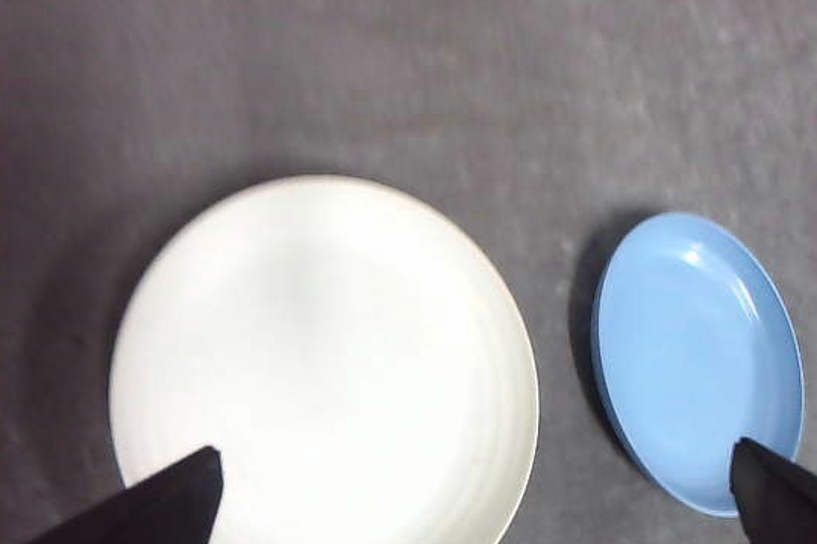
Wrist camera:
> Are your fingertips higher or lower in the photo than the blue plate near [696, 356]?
The fingertips are lower in the photo.
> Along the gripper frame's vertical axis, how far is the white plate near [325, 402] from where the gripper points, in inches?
The TCP, moving up or down in the gripper's frame to center on the white plate near [325, 402], needs to go 3.6 inches down.
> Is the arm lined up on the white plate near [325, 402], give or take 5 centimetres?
No.
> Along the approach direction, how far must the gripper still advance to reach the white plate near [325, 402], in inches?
For the fingertips to be even with the white plate near [325, 402], the arm must advance 7.3 inches.
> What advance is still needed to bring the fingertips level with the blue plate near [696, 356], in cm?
The gripper's remaining advance to be level with the blue plate near [696, 356] is 32.8 centimetres.
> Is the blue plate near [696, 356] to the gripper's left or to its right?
To line up with the blue plate near [696, 356], the gripper must shift right.
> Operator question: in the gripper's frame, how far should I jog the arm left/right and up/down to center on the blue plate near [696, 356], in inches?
The in-plane displacement from the gripper axis to the blue plate near [696, 356] amounts to 5.9 inches right and 5.3 inches down.
